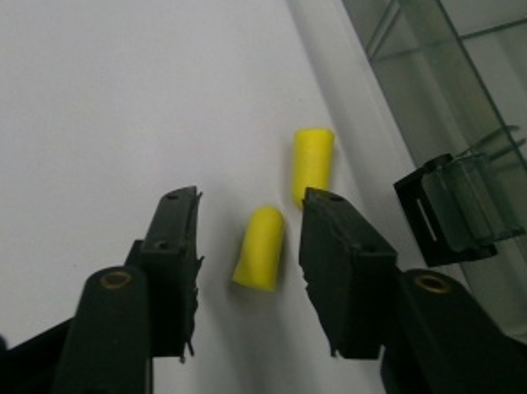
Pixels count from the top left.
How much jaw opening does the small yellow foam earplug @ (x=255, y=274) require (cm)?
1.1 centimetres.
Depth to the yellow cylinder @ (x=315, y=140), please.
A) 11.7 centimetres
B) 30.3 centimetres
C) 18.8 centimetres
A) 11.7 centimetres
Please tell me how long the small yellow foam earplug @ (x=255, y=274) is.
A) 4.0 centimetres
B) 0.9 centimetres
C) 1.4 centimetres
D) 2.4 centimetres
D) 2.4 centimetres
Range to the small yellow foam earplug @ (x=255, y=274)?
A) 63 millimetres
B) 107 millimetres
B) 107 millimetres
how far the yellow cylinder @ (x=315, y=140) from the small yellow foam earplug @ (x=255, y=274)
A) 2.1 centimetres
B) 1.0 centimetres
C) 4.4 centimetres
C) 4.4 centimetres
